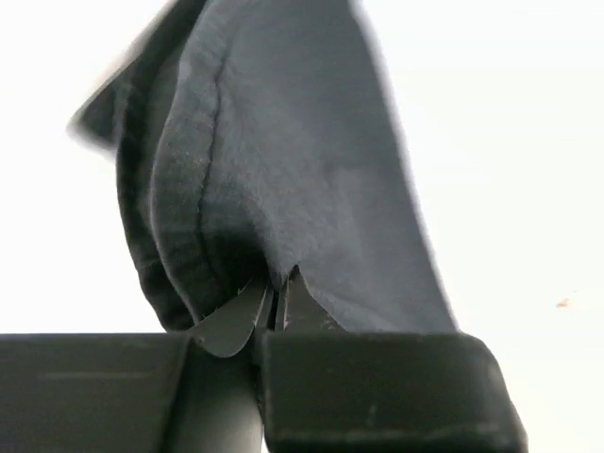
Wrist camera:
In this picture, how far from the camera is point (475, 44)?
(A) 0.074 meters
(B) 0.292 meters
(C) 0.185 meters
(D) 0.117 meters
(B) 0.292 meters
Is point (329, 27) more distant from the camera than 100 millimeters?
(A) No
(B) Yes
(B) Yes
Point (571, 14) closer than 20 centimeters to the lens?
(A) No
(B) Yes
(A) No
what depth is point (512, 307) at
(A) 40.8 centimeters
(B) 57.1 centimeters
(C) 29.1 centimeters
(B) 57.1 centimeters
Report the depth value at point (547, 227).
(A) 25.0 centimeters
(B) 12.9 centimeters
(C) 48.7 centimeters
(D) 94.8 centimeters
(C) 48.7 centimeters
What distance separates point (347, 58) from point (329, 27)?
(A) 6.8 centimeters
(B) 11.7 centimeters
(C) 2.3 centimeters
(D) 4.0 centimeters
(C) 2.3 centimeters
